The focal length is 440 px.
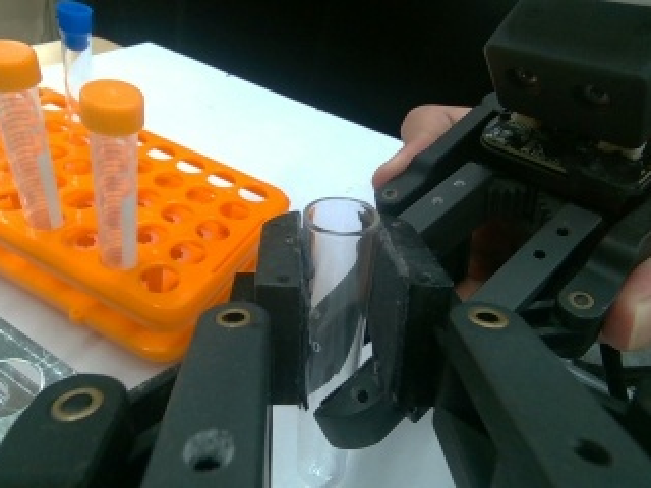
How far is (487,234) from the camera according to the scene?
18.3 cm

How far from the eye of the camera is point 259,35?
114.2cm

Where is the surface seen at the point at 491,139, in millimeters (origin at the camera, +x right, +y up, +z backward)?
(51, 33, -142)

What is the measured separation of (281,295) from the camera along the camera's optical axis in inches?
3.10

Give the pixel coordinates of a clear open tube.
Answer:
[336,295]

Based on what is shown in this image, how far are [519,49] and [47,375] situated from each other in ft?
0.515

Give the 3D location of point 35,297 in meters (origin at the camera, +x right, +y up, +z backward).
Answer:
(-0.157, -0.029, -0.226)

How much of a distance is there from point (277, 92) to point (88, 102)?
43.71 inches

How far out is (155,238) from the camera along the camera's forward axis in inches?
8.69

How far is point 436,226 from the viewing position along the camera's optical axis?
134 millimetres

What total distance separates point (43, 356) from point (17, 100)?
3.80 inches

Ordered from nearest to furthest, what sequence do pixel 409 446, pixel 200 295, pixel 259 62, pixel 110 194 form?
1. pixel 110 194
2. pixel 200 295
3. pixel 409 446
4. pixel 259 62

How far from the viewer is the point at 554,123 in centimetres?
13.1

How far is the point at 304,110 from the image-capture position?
49.8cm

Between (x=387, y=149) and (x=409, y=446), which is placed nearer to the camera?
(x=409, y=446)

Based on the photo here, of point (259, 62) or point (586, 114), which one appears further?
point (259, 62)

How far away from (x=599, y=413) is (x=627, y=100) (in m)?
0.082

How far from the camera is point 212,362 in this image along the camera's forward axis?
6.2 centimetres
